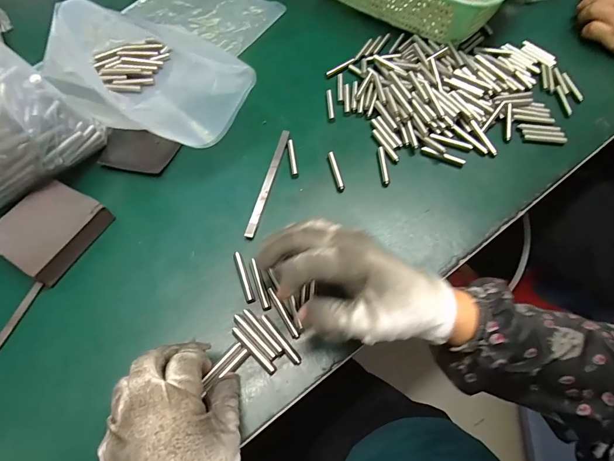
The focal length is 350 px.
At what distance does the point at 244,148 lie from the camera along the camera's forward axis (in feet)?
1.269

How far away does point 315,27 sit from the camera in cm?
50.9

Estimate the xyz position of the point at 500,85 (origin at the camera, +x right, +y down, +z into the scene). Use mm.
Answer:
(240, -180, 433)

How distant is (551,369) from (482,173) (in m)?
0.215

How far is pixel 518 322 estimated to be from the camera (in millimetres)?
244

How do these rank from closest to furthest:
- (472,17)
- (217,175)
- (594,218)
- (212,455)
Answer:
(212,455) → (217,175) → (472,17) → (594,218)

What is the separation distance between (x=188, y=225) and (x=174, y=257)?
0.035 metres

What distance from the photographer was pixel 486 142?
39.6 centimetres

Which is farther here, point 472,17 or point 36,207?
point 472,17

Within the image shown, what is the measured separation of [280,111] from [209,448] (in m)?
0.347

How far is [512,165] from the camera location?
39.3 centimetres

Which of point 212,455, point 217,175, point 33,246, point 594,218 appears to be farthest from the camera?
point 594,218

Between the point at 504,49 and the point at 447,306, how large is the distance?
430 mm

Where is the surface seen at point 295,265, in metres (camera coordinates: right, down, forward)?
(-0.008, 0.024, 0.241)

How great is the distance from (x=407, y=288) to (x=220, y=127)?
22.2 cm

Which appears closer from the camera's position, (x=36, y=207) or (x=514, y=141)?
(x=36, y=207)

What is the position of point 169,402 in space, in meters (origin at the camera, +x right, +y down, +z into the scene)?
(-0.085, 0.107, 0.217)

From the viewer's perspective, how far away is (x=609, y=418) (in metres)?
0.238

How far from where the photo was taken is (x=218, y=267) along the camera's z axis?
323 millimetres

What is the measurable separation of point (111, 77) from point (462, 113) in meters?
0.424

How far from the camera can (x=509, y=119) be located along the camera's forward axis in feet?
1.356

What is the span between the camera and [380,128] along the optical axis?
1.326ft

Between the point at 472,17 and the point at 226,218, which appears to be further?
the point at 472,17
